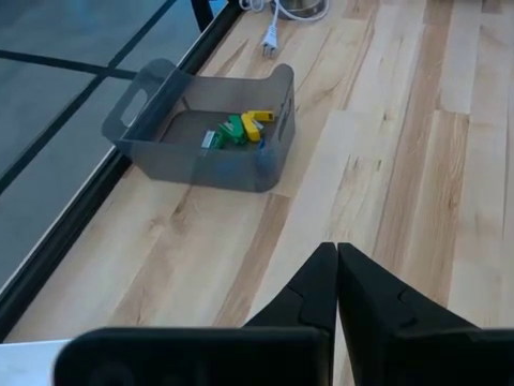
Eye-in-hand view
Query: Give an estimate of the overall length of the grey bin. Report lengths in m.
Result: About 0.212 meters.
